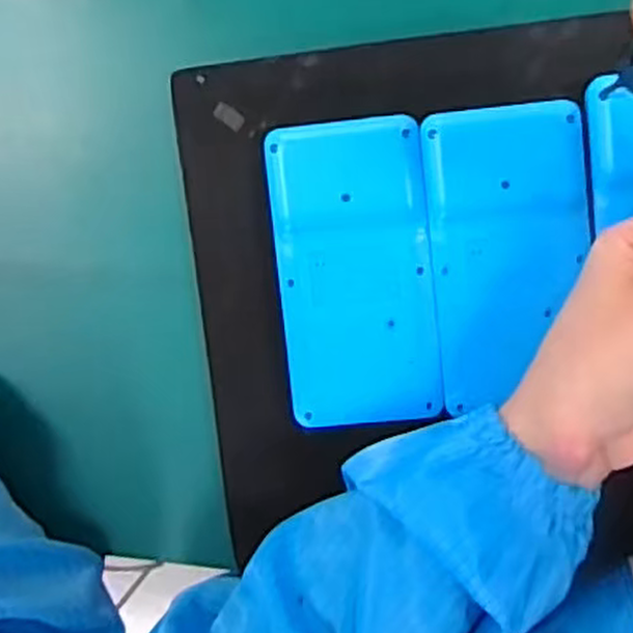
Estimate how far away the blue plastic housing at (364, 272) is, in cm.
36.6
